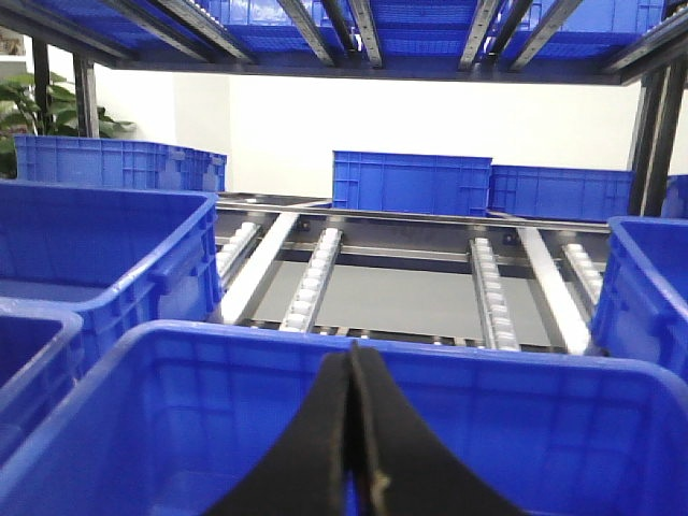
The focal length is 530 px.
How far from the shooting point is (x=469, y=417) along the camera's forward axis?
0.439 meters

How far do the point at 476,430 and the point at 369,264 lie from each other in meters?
0.674

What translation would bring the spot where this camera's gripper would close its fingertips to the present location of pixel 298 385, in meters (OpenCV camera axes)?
(-0.039, 0.086, 0.331)

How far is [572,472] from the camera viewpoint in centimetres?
44.8

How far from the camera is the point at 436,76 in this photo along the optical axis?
202.2cm

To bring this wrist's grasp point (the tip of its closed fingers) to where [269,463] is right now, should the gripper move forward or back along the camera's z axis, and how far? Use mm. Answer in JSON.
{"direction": "back", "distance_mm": 43}

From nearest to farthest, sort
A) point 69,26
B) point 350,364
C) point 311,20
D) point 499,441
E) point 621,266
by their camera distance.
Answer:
point 350,364, point 499,441, point 621,266, point 311,20, point 69,26

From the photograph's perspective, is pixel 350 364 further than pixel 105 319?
No

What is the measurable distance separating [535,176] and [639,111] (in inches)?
16.30

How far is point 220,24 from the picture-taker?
1714 millimetres

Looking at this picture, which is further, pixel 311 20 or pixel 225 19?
pixel 225 19

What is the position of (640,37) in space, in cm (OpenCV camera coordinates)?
(90.5, -63.1, 161.4)

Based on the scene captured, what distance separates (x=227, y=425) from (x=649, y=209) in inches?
67.59

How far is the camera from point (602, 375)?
0.408m

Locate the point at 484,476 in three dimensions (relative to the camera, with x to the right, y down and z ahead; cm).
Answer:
(12.4, 20.0, 46.2)

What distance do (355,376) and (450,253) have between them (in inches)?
40.42

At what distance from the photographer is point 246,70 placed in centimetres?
209.1

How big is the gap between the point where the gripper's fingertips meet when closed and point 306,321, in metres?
0.662

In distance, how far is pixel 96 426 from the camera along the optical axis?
0.379 metres

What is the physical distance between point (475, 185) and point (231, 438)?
3.680 feet

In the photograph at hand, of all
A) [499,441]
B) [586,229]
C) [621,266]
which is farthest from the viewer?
[586,229]

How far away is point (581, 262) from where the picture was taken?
982mm

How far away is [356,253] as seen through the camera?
43.68 inches

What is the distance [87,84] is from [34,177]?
58.6cm

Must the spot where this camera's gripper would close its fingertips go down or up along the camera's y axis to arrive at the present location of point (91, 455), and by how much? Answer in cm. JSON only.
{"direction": "down", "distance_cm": 11.6}

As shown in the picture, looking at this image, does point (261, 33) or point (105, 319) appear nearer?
point (105, 319)

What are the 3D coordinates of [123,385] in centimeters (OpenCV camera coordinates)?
(-16.9, 10.9, 41.5)
